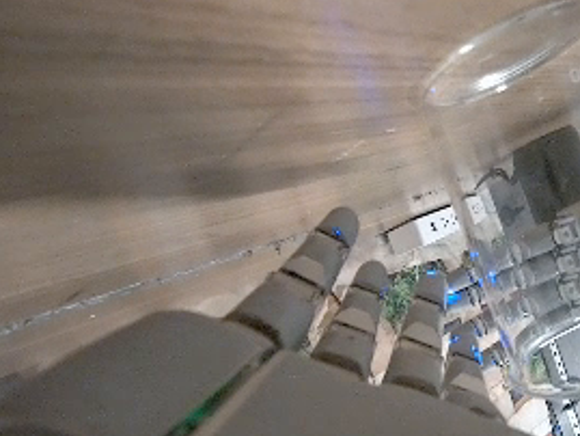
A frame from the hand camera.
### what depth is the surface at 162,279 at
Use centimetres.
32.3

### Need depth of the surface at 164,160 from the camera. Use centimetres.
13.5

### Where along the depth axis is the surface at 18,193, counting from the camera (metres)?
0.125

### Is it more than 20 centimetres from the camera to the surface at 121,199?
No.

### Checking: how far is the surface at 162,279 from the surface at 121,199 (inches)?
6.9

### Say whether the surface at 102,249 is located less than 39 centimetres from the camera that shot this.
Yes.

